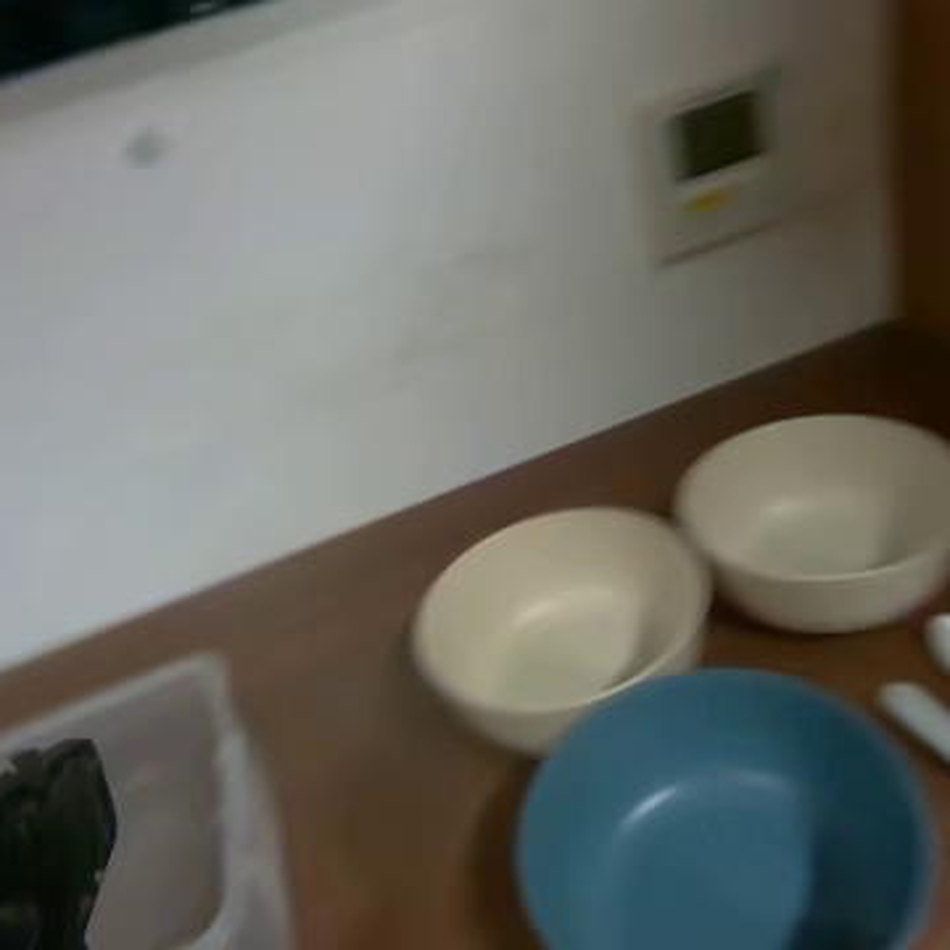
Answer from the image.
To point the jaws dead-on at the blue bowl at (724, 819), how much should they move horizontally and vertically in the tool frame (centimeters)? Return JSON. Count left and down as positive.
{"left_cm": -9.9, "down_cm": 25.8}

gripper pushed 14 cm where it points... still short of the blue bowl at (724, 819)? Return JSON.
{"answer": true}

